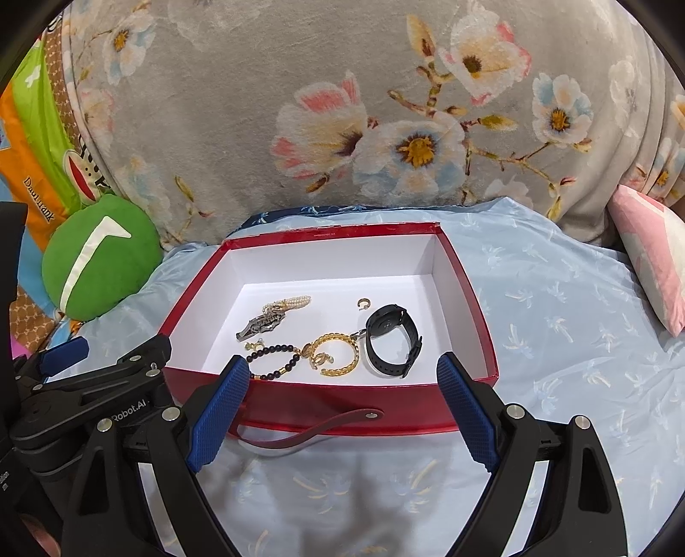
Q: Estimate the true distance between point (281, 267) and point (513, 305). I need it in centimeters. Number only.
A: 36.2
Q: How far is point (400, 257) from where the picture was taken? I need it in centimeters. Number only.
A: 38.7
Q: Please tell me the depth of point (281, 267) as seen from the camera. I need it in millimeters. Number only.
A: 414
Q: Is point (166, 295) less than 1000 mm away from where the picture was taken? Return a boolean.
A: True
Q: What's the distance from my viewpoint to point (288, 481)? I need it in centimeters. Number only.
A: 19.4
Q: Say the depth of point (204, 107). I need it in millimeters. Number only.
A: 343
